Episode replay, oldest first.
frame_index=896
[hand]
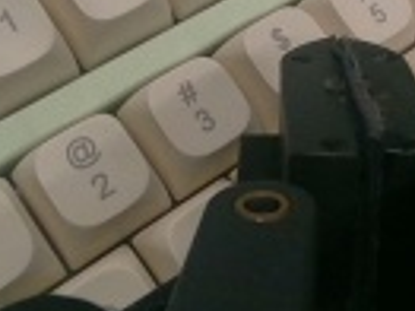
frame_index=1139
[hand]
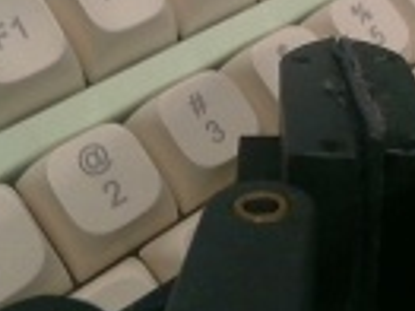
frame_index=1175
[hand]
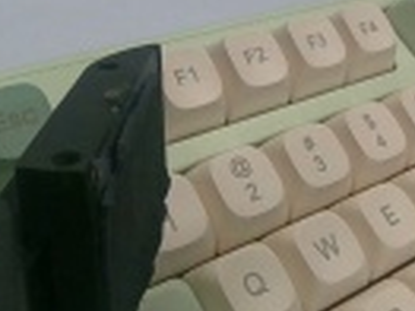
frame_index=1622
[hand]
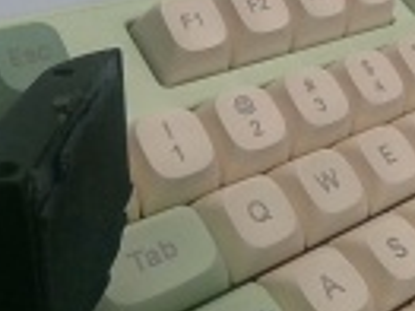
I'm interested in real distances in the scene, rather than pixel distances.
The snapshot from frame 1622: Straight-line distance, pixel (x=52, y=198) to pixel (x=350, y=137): 4 inches.
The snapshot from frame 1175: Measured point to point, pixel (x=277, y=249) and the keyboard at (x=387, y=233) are 1 inch apart.
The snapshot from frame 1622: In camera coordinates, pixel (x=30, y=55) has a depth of 5 inches.
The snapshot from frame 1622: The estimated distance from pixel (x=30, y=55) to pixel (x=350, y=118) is 3 inches.
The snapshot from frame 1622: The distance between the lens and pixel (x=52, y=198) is 3 inches.
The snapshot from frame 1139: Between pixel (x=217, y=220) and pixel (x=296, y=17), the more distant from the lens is pixel (x=296, y=17).
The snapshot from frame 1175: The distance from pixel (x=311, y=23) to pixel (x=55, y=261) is 4 inches.
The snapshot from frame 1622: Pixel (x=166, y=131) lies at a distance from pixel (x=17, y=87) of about 1 inch.
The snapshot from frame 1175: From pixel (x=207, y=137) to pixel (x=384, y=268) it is 2 inches.
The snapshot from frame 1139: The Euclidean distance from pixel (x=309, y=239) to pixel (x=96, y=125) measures 2 inches.
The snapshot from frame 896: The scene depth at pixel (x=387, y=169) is 3 inches.
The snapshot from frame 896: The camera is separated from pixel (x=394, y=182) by 3 inches.
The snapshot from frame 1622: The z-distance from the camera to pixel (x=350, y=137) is 6 inches.
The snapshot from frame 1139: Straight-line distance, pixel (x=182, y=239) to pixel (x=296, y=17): 2 inches.
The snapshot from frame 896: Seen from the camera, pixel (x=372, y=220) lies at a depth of 3 inches.
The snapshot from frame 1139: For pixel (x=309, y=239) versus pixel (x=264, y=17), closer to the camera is pixel (x=309, y=239).
